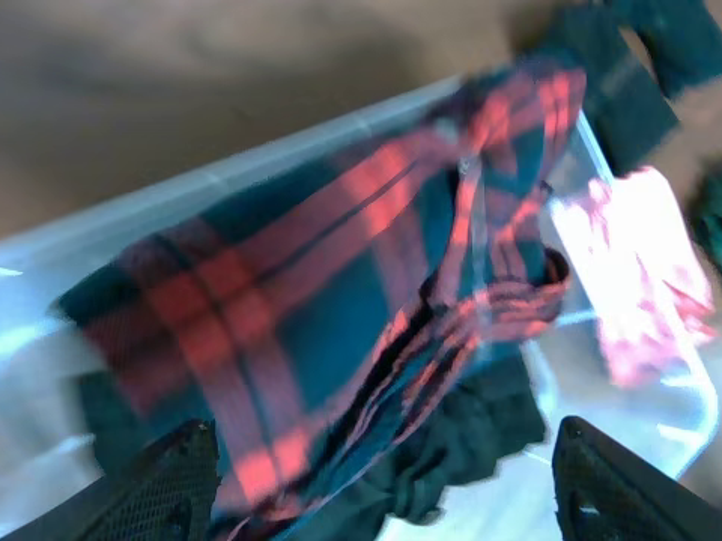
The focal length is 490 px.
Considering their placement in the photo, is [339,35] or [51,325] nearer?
[51,325]

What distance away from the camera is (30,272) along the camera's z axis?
0.974ft

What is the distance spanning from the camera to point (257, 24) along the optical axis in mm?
379

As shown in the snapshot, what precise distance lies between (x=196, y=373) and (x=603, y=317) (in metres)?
0.41

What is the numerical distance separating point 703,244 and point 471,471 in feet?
1.39

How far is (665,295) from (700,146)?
259 millimetres

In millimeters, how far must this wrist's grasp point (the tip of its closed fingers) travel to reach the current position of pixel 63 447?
272

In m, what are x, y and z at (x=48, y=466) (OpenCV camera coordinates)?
(-0.181, 0.114, 0.286)

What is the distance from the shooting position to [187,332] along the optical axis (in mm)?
152

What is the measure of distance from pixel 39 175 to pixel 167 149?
0.08m

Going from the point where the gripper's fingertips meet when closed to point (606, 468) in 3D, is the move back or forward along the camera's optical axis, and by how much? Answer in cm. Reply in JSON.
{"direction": "back", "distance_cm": 2.2}

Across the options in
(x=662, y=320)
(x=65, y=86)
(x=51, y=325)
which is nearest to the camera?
(x=51, y=325)

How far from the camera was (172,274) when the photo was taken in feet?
0.51

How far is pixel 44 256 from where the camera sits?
30.1 cm

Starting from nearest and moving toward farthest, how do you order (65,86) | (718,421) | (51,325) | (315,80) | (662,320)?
(51,325) → (65,86) → (315,80) → (662,320) → (718,421)

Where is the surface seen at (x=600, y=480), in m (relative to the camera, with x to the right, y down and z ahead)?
(0.037, 0.033, 0.074)

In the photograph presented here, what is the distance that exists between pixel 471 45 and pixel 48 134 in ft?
1.19

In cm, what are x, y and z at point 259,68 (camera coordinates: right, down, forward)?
(-7.7, -15.4, 37.4)

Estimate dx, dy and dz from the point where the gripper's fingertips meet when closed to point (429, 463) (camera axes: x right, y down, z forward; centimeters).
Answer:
(4.2, 8.8, 21.2)

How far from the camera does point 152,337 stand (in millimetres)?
149

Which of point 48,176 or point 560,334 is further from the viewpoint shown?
point 560,334

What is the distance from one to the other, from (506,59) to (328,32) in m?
0.19

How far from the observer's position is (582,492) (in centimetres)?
8.2

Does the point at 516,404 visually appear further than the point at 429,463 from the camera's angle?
Yes

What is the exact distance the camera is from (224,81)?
36.2cm

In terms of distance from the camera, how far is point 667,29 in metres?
0.53

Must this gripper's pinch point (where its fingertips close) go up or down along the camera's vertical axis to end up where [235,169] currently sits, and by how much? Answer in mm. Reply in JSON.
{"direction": "up", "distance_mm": 82}
